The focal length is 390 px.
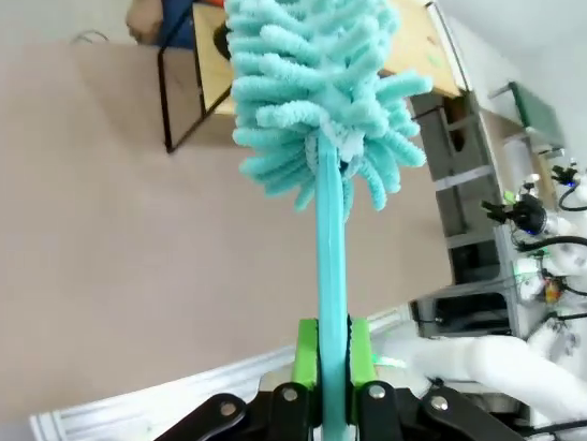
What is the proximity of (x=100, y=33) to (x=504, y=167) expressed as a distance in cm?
209.9

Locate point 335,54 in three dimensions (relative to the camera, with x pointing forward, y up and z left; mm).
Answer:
(137, 63, -16)

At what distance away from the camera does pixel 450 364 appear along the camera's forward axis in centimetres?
87.0

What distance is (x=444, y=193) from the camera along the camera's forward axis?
301.3cm

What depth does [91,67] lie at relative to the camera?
1.930 ft

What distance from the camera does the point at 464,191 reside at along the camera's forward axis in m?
3.233

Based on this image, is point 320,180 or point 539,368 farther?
point 539,368

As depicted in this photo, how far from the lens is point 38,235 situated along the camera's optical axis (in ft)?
1.616

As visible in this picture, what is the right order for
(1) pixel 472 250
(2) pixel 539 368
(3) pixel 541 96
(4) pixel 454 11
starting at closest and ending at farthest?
(2) pixel 539 368, (4) pixel 454 11, (1) pixel 472 250, (3) pixel 541 96

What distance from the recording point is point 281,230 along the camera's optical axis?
76.1 centimetres

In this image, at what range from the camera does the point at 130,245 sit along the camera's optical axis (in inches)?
22.81

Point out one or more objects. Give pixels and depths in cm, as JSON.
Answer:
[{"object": "teal duster", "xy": [312, 73], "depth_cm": 13.6}]

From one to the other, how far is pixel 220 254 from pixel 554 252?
2.699ft

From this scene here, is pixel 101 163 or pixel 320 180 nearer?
pixel 320 180

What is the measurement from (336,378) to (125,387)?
52.6cm

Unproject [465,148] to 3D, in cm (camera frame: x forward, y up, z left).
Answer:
(333.6, 67.8, -159.1)

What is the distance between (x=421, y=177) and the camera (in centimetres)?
110.3

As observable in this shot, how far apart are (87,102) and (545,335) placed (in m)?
2.302
